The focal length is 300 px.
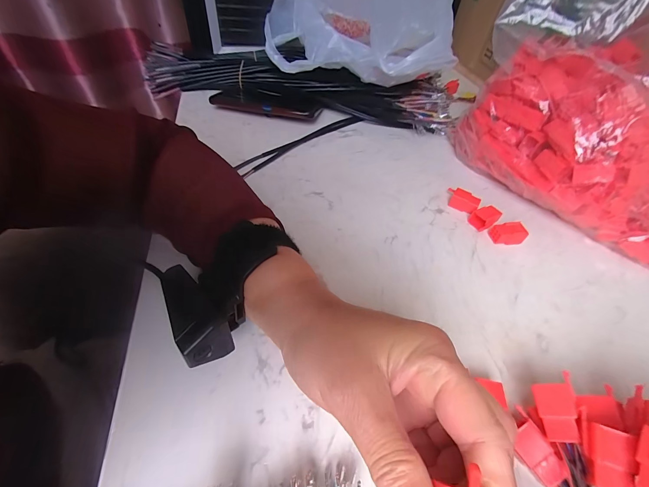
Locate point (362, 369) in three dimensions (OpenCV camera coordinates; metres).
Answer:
(0.016, 0.054, 0.128)

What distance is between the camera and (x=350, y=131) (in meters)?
0.448

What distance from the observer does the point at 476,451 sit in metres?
0.110

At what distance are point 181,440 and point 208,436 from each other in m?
0.016

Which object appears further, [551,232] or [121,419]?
[551,232]

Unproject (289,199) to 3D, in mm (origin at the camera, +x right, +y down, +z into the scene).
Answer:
(-40, -50, 337)

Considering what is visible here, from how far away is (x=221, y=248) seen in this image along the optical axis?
20.0 cm

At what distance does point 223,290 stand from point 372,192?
22.3cm

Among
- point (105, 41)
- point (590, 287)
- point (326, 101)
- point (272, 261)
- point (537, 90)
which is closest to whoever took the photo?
point (272, 261)

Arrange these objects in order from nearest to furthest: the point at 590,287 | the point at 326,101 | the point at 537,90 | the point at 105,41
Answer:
the point at 590,287, the point at 537,90, the point at 326,101, the point at 105,41

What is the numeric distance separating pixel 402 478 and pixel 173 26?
2.588 ft

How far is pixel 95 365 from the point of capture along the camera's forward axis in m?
0.361

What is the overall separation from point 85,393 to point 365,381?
368mm

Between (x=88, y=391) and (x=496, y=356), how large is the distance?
0.424 m

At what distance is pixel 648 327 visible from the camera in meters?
0.259

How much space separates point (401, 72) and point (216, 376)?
436 mm

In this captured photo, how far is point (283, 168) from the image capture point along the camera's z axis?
37.4cm

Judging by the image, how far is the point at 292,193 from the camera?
343mm

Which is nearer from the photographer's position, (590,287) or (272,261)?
(272,261)

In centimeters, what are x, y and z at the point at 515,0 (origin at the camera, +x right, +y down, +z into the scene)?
(21.7, -27.6, 33.7)

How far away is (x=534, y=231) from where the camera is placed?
1.095ft

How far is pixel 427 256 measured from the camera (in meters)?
0.293

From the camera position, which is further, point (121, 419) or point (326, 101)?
point (326, 101)
